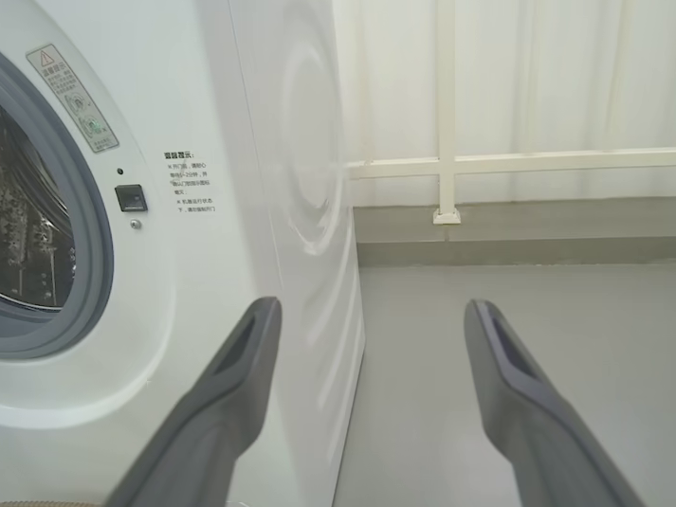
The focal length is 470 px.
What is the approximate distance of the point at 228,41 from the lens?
0.335 meters

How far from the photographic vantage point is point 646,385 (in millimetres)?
742

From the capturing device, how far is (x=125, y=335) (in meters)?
0.450

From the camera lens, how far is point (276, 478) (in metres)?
0.477

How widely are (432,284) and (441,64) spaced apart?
53.1 centimetres

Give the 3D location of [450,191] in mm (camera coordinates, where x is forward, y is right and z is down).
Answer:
(1246, 300, -165)

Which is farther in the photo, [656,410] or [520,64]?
[520,64]

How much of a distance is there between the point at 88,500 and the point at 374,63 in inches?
42.97

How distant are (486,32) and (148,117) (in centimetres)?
103.6

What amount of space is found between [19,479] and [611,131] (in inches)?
52.70

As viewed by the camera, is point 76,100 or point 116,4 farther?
point 76,100

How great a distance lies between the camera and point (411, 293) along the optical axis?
110.0cm

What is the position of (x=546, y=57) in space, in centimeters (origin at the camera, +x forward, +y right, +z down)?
(112.2, 50.3, -47.6)

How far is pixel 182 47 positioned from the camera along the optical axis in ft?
1.008

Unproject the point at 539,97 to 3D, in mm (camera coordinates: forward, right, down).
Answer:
(1159, 504, -392)

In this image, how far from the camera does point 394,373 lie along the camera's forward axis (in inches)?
33.27

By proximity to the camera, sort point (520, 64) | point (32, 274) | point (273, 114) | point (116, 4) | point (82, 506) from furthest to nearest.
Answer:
1. point (520, 64)
2. point (32, 274)
3. point (82, 506)
4. point (273, 114)
5. point (116, 4)

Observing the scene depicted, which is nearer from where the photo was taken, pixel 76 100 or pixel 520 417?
pixel 520 417

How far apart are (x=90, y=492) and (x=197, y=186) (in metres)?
0.429

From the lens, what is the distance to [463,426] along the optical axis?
0.714 metres

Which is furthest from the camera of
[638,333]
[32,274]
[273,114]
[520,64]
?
[520,64]

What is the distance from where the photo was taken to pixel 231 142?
33.9 cm

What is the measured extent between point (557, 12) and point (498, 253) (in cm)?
57.8
